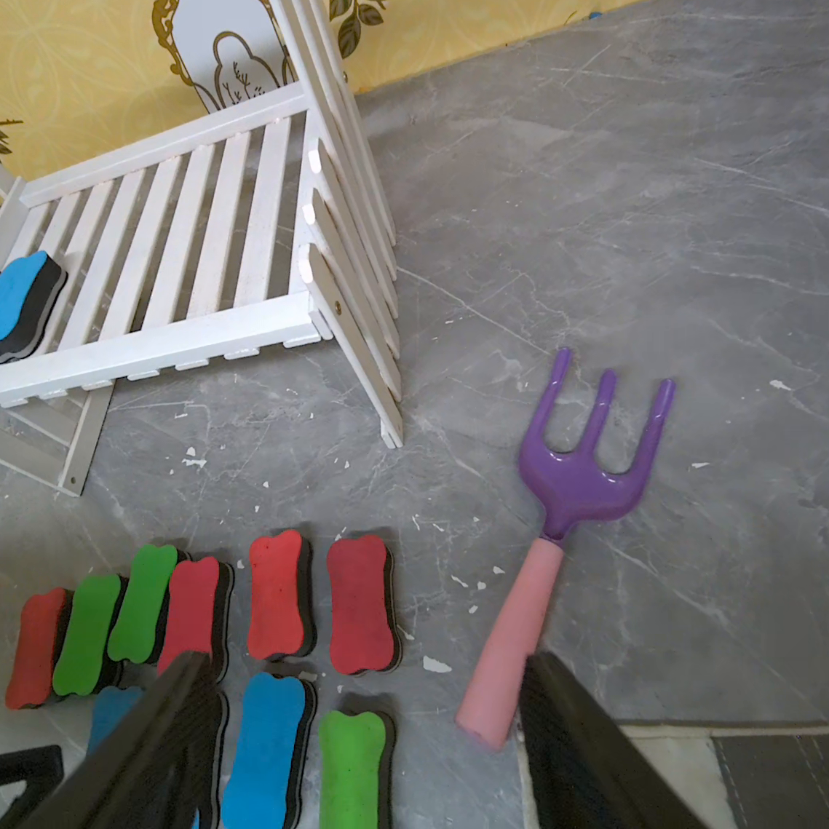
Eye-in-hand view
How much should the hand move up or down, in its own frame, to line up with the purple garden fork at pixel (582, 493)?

Down by 86 millimetres.

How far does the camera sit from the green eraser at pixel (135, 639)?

316 millimetres.

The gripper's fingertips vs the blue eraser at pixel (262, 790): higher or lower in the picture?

Higher.

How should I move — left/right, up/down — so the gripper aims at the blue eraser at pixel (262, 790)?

Left by 51 millimetres / down by 199 millimetres.

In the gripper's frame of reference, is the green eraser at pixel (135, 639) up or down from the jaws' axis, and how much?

Down by 182 millimetres.

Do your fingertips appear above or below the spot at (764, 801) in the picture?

Above.

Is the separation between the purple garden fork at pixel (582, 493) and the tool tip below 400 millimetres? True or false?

True.

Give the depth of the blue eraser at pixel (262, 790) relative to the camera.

258 millimetres.

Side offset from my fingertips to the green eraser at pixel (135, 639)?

Left by 144 millimetres.

